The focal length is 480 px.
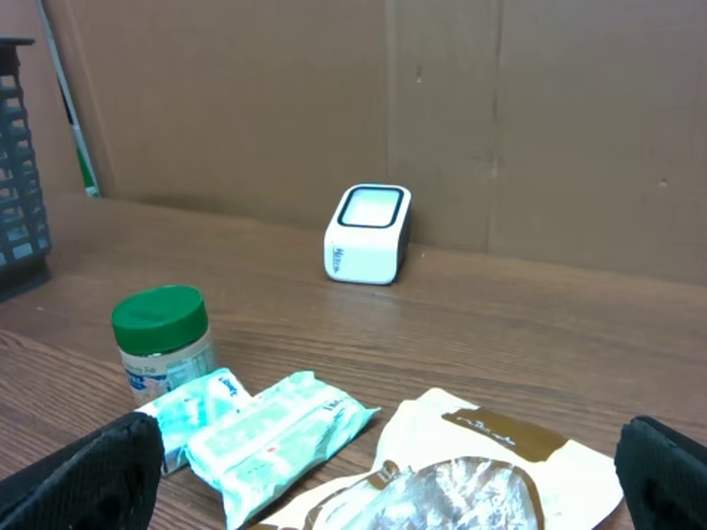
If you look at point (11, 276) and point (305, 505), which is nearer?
point (305, 505)

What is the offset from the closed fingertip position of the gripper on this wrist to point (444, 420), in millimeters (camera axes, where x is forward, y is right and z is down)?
(238, 56, 75)

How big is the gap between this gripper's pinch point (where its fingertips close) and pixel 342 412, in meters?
0.265

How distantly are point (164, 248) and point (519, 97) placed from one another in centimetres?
53.3

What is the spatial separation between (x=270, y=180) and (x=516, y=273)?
0.419 m

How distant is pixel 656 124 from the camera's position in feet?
1.605

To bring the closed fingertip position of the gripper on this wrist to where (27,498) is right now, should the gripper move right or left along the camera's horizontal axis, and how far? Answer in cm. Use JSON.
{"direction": "left", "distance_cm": 5.0}

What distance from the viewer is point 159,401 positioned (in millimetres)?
354

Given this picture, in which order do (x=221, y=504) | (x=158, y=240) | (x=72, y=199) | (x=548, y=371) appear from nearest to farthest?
(x=221, y=504) < (x=548, y=371) < (x=158, y=240) < (x=72, y=199)

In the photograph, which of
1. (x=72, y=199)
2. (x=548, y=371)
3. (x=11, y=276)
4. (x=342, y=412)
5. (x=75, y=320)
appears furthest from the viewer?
(x=72, y=199)

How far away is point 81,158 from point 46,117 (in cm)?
9.2

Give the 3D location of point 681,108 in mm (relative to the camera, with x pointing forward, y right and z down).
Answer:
(472, 346, -166)

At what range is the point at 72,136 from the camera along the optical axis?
992 millimetres

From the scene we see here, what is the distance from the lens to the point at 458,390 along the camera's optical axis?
0.393 metres

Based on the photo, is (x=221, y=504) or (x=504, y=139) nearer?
(x=221, y=504)

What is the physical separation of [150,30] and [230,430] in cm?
70.8

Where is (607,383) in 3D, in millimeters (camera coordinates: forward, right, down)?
(385, 215, 100)

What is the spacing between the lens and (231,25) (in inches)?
27.81

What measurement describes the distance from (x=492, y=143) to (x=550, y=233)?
136mm

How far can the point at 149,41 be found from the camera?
2.603 feet

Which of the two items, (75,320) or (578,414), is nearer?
(578,414)

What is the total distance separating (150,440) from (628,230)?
23.02 inches

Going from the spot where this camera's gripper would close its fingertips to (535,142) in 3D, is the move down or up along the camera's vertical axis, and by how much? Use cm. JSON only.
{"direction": "up", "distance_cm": 18.3}

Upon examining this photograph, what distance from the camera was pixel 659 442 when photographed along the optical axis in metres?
0.077

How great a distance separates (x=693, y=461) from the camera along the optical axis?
69mm

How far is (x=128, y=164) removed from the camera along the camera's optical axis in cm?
93.9

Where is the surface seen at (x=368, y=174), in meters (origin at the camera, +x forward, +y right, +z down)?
(0.690, 0.024, -0.130)
